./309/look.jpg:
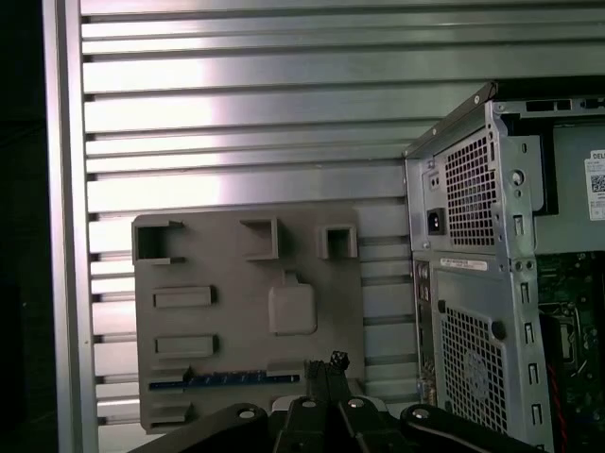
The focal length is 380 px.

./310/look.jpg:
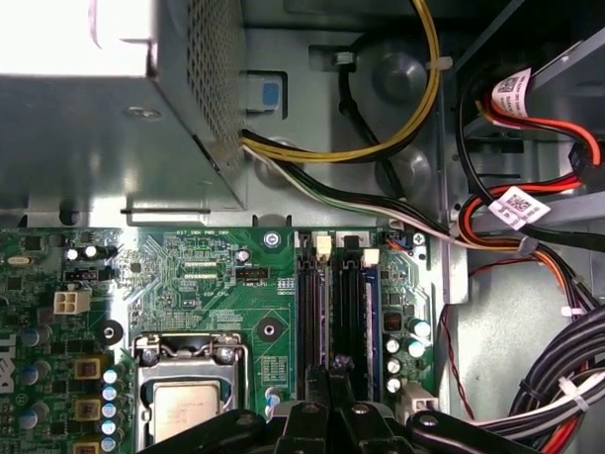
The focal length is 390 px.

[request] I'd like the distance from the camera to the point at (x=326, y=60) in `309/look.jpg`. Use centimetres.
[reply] approx. 38.0 cm
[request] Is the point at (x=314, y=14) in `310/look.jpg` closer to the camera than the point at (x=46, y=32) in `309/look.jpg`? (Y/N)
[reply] Y
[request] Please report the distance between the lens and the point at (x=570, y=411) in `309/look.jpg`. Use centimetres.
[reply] approx. 36.0 cm
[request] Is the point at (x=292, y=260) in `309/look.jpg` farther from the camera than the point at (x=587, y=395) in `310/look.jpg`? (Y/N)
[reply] Y
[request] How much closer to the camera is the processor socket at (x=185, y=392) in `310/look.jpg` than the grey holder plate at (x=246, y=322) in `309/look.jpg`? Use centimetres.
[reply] 18.3 cm
